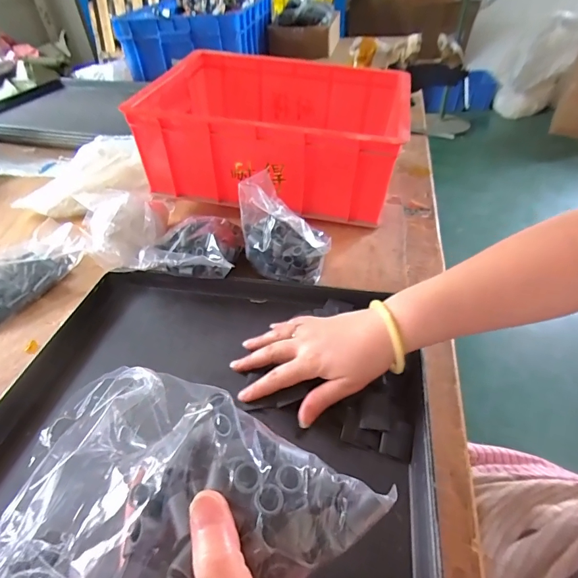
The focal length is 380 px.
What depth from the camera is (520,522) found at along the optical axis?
38.7 centimetres

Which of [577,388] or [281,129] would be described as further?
[577,388]

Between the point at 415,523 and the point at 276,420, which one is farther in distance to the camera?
the point at 276,420

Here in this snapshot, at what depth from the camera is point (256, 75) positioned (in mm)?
719

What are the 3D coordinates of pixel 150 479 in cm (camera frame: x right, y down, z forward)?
(-6.6, 9.1, 18.3)

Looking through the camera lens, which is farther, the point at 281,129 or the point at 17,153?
the point at 17,153

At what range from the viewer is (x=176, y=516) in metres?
0.186

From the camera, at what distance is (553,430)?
3.967 ft

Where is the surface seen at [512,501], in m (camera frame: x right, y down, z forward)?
(0.234, 0.222, 0.398)

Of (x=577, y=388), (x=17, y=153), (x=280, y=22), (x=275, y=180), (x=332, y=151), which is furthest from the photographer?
(x=280, y=22)

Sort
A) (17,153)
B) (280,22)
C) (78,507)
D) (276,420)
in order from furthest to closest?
(280,22) > (17,153) > (276,420) > (78,507)

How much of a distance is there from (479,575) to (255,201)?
0.393 meters

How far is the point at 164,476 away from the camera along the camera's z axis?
0.603ft

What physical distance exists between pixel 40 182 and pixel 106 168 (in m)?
0.162

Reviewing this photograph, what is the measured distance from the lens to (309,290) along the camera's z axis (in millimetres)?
466

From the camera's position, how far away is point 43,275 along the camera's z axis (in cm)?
51.5

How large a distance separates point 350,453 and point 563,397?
1.192m

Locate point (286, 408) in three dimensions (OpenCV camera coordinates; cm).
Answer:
(-0.2, 11.4, 36.3)

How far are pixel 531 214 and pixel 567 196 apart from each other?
0.308 metres

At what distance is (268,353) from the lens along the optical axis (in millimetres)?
378

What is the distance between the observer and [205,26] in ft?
3.651

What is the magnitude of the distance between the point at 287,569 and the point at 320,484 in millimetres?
39

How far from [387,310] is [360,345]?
41 millimetres
